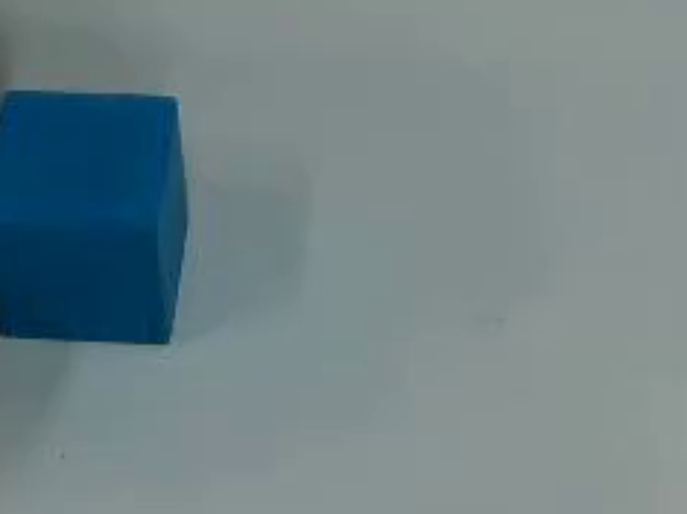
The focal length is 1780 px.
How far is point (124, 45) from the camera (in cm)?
57.3
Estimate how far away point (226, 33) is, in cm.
57.5
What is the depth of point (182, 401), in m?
0.48
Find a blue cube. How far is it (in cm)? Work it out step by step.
Position in the image: (83, 220)
Endpoints: (76, 339), (84, 93)
Apparent size = √((84 - 76)² + (339 - 93)²) = 246 px
Actual size ≈ 6.8 cm
Distance from the camera = focal length · actual size / apparent size = 1780 · 6.8 / 246 = 49.2 cm
